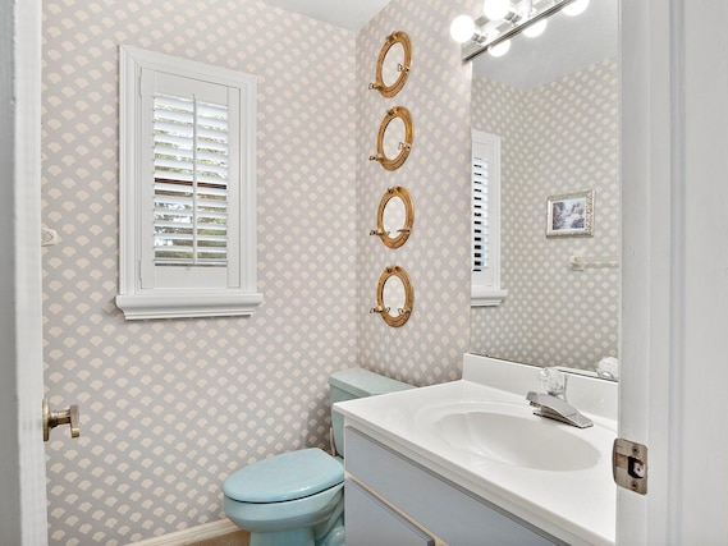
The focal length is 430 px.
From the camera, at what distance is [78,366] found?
170cm

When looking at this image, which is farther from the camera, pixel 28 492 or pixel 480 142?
pixel 480 142

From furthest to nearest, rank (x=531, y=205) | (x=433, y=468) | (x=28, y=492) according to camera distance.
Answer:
(x=531, y=205)
(x=433, y=468)
(x=28, y=492)

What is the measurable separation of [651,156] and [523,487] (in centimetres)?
62

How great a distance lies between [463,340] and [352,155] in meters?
1.17

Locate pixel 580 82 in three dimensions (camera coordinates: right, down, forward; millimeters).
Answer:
(641, -565, 1274)

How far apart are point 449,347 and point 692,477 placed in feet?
4.08

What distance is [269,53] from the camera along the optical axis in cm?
208

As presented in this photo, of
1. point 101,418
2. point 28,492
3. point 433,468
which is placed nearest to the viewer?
point 28,492

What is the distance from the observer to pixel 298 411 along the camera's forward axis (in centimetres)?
214

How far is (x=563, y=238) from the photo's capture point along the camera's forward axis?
134cm

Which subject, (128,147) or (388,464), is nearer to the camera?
(388,464)

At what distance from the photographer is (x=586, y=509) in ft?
2.39

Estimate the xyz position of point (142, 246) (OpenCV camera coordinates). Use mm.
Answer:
(-912, -111, 1789)

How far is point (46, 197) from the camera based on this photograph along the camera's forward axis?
165cm

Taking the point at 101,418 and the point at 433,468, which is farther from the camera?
the point at 101,418

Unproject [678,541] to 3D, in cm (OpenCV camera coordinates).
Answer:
(35, 30, 48)

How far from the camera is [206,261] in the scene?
1912 mm

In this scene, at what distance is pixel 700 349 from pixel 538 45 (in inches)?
50.1

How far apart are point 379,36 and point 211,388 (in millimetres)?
1841

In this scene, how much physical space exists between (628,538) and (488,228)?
115cm

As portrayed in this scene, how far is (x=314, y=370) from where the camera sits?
2.18 metres

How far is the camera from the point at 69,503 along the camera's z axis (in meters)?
1.68
